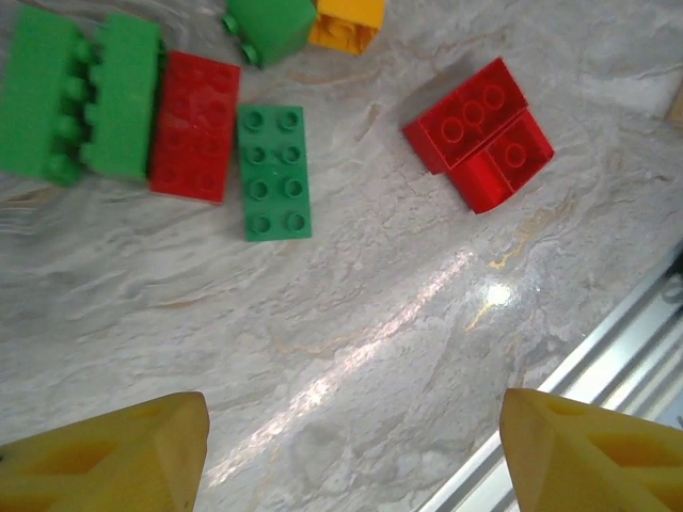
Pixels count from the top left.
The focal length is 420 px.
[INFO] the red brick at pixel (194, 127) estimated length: 6 cm
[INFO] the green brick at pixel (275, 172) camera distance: 20 cm
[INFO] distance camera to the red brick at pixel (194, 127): 19 cm
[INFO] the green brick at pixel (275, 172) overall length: 6 cm
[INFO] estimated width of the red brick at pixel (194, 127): 3 cm
